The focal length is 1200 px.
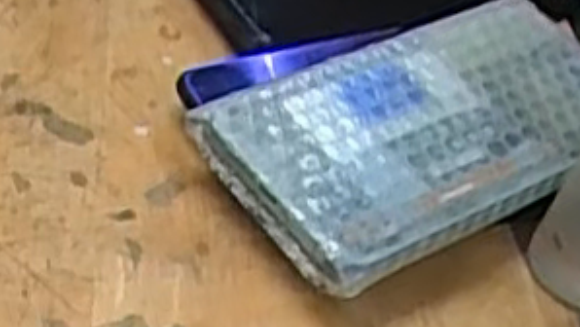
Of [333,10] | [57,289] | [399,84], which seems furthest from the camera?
[333,10]

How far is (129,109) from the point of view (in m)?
0.426

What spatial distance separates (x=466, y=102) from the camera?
1.381 ft

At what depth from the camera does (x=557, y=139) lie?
1.378 ft

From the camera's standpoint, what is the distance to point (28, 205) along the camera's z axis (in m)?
0.387

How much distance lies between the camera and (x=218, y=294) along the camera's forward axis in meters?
0.386

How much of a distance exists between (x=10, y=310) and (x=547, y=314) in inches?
6.93

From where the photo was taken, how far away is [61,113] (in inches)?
16.35

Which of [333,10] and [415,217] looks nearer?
[415,217]

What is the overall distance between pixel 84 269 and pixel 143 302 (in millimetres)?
22

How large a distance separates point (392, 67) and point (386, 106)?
0.063 feet

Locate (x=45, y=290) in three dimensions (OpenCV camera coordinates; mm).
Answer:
(-75, 39, 366)

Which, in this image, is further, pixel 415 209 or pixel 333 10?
pixel 333 10

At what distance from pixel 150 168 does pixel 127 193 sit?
0.050 feet

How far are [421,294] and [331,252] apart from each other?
49 millimetres

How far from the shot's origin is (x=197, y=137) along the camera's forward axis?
40.0 centimetres

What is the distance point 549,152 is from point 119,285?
0.151 m

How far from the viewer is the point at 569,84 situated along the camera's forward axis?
442 mm

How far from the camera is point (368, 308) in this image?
385 mm

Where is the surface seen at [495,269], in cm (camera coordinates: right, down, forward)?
(6.8, 3.5, 41.7)

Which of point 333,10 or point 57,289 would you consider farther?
point 333,10

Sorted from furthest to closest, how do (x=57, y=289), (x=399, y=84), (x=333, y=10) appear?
(x=333, y=10) → (x=399, y=84) → (x=57, y=289)

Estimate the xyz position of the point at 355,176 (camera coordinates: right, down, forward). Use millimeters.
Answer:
(20, 4, 381)
